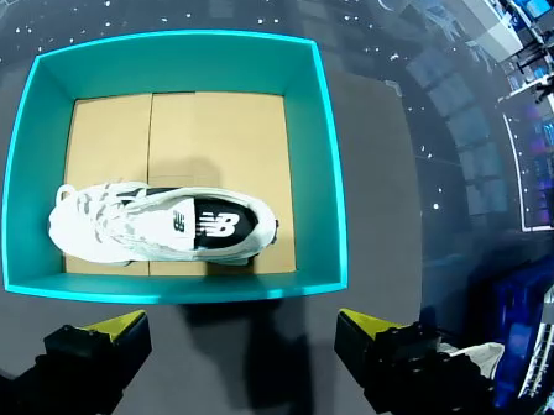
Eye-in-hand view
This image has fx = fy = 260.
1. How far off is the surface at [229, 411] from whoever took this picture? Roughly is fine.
~32 centimetres
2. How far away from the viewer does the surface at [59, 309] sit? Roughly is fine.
~28 centimetres
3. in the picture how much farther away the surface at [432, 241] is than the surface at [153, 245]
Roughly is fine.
~99 centimetres
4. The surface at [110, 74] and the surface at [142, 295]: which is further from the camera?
the surface at [110, 74]
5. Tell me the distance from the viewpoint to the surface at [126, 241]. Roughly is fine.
~24 centimetres
